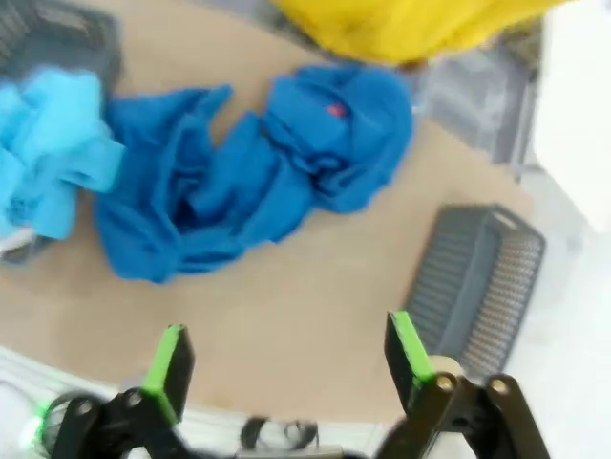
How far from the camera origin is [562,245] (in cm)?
148.7

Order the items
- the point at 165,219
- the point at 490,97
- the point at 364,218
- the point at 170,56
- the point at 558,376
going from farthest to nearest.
the point at 490,97 > the point at 558,376 > the point at 364,218 > the point at 170,56 > the point at 165,219

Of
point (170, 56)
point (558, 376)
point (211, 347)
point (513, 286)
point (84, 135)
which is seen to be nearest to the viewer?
point (84, 135)

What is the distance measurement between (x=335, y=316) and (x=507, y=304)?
367mm

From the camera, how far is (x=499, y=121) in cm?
174.1

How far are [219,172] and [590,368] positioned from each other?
1.713 meters

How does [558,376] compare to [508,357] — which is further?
[558,376]

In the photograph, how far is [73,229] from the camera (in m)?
0.413

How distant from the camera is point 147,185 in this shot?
0.392 m

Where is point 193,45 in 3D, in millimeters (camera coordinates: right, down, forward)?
(-164, -283, 436)

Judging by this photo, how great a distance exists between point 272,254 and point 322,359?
0.205 metres

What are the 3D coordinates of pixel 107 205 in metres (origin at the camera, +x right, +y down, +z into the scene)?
(-0.242, -0.042, 0.376)

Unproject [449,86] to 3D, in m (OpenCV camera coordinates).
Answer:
(0.756, -0.804, 1.606)

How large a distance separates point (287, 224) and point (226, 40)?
29.1 cm

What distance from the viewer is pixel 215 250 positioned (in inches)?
16.10

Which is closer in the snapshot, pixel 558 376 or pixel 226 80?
pixel 226 80

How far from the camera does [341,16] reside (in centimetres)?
52.6

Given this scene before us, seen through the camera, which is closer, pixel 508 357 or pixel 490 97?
pixel 508 357

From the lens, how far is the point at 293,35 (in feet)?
2.171

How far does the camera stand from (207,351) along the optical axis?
50.2 cm

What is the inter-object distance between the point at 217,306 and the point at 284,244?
138mm

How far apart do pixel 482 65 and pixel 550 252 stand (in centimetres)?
113.0

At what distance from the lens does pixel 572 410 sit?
43.99 inches
